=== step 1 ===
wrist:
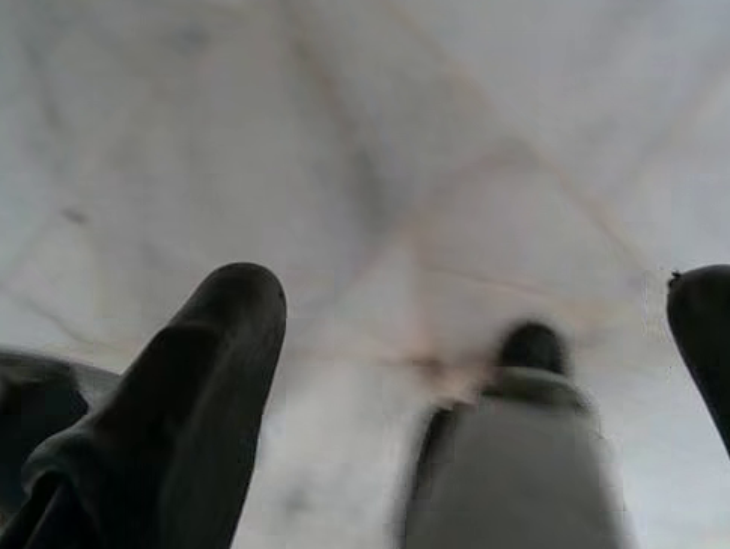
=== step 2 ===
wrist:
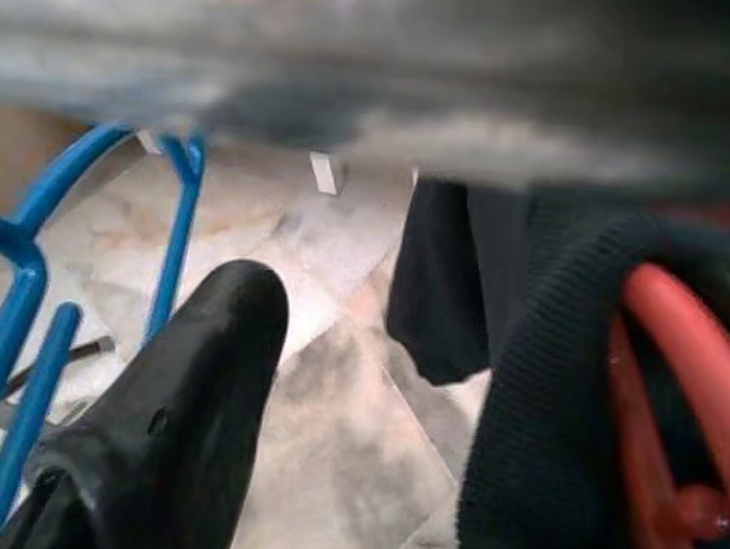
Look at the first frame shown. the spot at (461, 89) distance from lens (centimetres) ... 57
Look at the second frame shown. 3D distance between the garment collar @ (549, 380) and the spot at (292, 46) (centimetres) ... 5
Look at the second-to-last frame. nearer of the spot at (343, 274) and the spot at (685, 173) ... spot at (685, 173)
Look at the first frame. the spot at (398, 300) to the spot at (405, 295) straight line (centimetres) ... 1
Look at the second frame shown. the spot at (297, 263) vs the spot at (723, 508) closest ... spot at (723, 508)
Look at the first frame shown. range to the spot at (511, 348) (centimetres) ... 58
